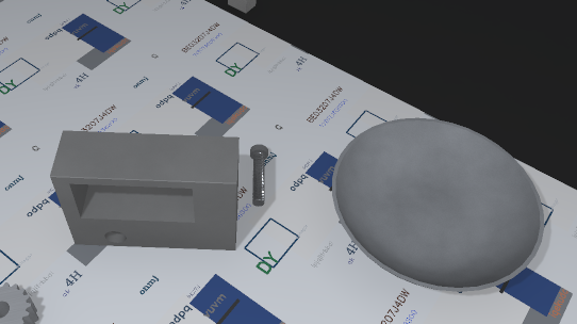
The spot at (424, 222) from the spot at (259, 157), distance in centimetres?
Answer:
About 14.6cm.
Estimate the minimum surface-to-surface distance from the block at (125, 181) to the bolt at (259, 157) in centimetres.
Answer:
About 1.2cm.
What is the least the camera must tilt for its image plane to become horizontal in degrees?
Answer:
About 39 degrees.
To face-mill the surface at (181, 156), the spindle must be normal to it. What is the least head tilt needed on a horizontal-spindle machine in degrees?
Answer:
About 90 degrees.
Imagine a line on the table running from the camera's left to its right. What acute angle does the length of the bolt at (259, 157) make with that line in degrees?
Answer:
About 89 degrees.
